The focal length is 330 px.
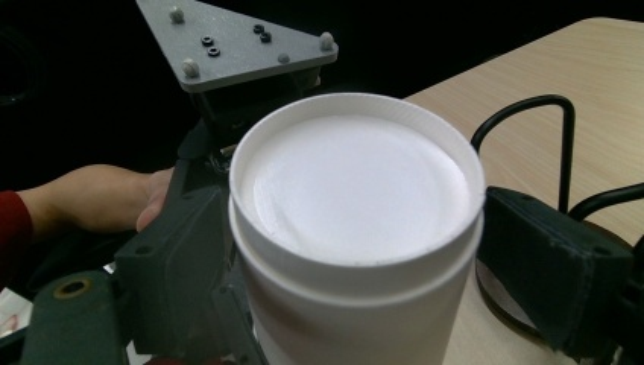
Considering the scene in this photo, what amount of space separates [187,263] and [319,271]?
0.097 ft

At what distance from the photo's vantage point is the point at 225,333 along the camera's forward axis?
120 millimetres

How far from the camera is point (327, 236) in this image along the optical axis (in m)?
0.078

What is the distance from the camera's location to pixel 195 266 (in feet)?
0.250

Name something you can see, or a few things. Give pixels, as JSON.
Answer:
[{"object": "sleeve", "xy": [11, 224]}]

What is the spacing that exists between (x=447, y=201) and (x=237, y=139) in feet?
0.368

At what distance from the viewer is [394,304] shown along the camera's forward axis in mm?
71

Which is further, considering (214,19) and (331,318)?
(214,19)

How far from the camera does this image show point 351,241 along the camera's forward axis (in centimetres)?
7.7

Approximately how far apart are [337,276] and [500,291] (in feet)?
0.740

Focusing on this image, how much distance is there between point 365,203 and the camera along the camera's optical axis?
0.083 meters

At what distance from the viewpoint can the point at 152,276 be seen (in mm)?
63

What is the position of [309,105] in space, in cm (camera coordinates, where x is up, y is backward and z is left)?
(2.2, -9.7, 0.4)

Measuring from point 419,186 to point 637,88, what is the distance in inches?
17.57

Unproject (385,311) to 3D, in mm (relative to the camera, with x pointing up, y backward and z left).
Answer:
(-28, -72, -14)

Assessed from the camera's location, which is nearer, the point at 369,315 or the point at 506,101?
the point at 369,315

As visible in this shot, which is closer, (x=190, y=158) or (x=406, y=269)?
(x=406, y=269)

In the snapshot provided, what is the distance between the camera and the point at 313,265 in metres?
0.067
